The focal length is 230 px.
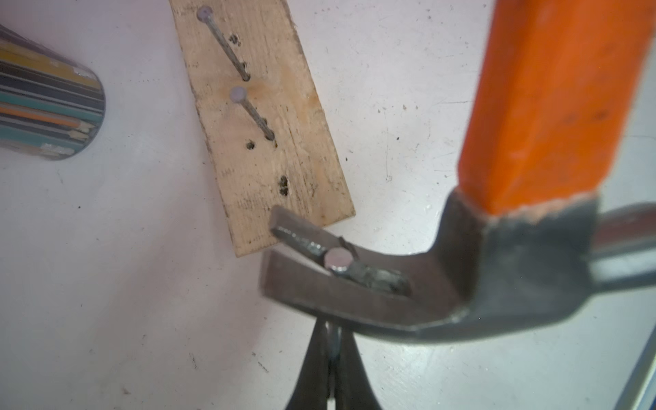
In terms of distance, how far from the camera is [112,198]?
193mm

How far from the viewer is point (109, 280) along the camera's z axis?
0.187 metres

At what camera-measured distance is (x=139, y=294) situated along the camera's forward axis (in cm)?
18.4

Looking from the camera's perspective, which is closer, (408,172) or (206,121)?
(206,121)

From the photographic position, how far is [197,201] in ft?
0.615

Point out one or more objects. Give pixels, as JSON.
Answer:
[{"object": "board", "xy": [270, 124]}, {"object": "nail", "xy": [339, 260]}]

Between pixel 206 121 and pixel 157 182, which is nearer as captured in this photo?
pixel 206 121

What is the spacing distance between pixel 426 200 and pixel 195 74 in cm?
18.4

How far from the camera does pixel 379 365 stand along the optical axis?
0.543ft

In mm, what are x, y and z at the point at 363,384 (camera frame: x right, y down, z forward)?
(9, 47, 62)

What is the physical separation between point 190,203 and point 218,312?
0.084m

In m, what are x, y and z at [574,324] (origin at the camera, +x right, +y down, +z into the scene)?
(0.170, 0.080, 0.159)

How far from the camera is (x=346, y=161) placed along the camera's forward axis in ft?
0.596

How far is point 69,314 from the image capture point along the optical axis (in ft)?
0.612

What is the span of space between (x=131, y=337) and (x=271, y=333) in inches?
4.44

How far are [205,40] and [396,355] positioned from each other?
0.811 feet

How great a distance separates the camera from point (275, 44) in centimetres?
15.3

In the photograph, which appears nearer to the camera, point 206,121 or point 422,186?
point 206,121
